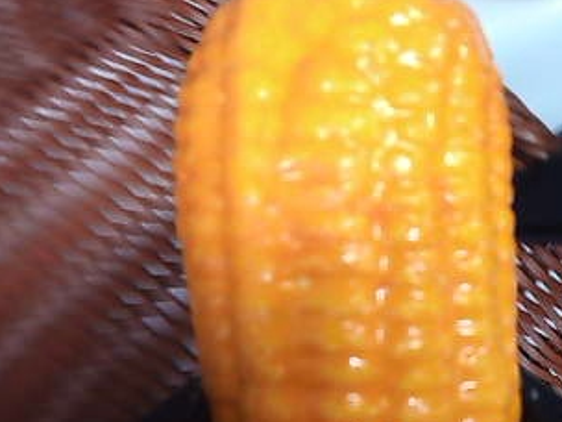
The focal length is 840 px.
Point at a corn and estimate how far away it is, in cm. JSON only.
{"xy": [350, 319], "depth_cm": 10.1}
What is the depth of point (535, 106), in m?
0.472
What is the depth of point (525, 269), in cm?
27.5
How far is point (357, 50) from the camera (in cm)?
10.3
